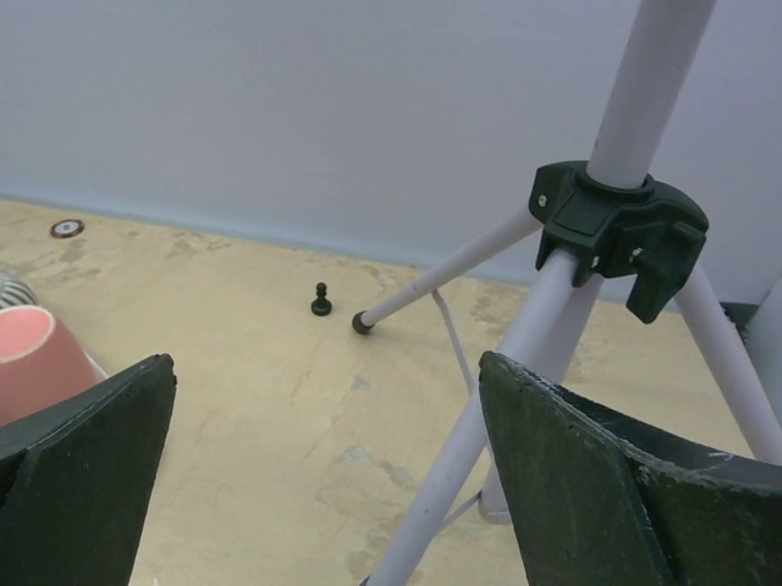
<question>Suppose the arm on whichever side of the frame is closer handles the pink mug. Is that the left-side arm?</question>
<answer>yes</answer>
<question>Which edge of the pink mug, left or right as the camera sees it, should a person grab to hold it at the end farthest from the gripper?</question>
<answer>left</answer>
